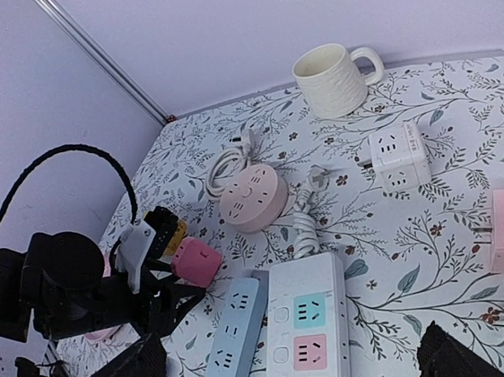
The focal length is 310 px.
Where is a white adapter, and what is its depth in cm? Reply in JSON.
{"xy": [399, 161], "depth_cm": 29.5}
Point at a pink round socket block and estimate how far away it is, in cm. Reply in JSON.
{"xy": [254, 200], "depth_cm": 41.2}
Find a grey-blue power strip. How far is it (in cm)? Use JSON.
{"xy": [236, 340], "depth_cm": 30.5}
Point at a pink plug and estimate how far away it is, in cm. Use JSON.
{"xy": [195, 262], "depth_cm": 39.2}
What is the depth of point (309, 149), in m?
0.456
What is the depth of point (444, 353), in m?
0.078
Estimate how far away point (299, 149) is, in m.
0.466
